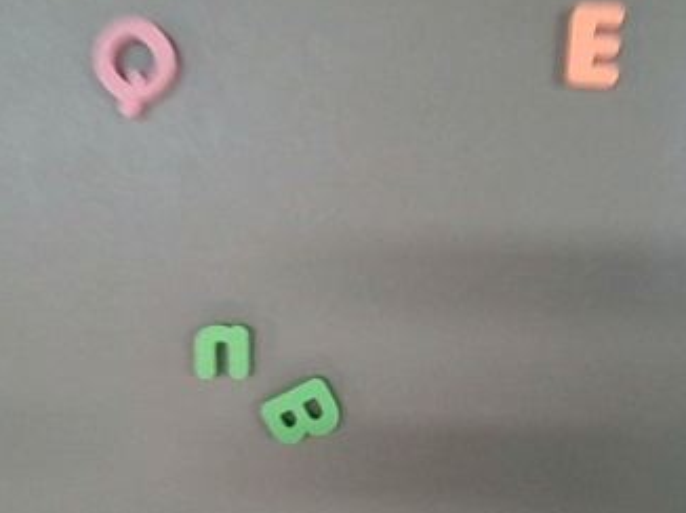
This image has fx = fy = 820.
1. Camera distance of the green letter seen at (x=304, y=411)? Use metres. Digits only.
0.36
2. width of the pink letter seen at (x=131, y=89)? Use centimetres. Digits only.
3
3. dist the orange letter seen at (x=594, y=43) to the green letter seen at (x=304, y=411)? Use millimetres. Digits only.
198
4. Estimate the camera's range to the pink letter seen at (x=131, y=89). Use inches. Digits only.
13
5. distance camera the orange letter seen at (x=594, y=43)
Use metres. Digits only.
0.34
